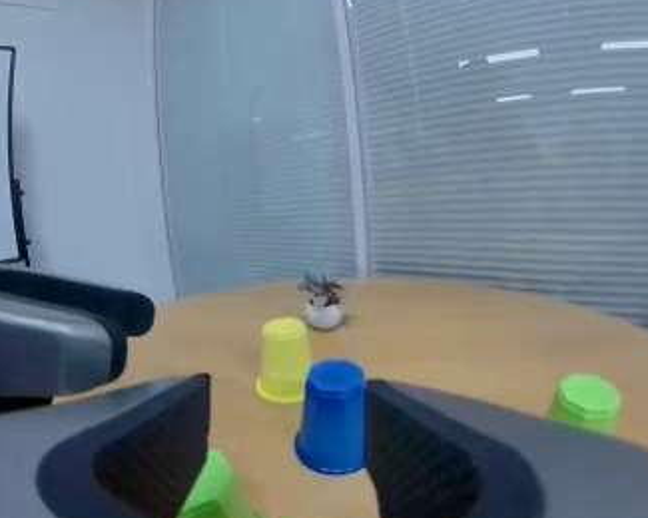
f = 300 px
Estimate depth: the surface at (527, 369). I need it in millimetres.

The depth of the surface at (527, 369) is 341 mm.

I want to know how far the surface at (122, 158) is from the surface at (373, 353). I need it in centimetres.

The Euclidean distance from the surface at (122, 158) to the surface at (373, 353) measures 148.6 cm.

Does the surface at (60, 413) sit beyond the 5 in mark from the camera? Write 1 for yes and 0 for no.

0

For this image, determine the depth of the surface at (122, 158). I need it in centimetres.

From where the picture was taken, the surface at (122, 158) is about 124.3 cm away.

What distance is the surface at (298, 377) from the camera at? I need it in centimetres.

The z-distance from the camera to the surface at (298, 377) is 32.1 cm.

